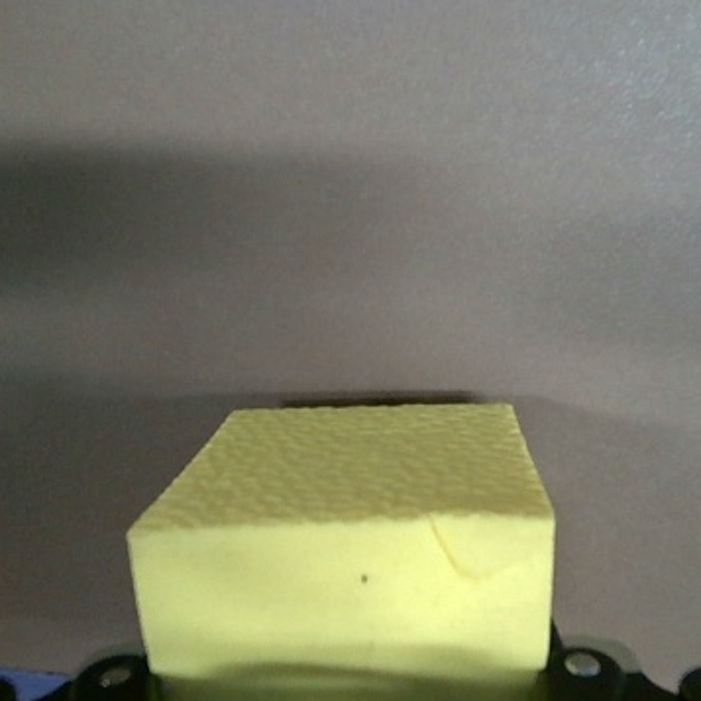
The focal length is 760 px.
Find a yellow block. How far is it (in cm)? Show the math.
Pixel: (344, 564)
Edge pixels: (137, 598), (549, 590)
Span in pixels = sqrt((549 - 137)^2 + (598 - 590)^2) = 412 px
Actual span ≈ 5.9 cm
Depth = focal length * actual span / span in pixels = 760 * 5.9 / 412 = 10.9 cm
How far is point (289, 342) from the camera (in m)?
0.176
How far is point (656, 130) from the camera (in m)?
0.162
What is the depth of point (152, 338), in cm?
17.7
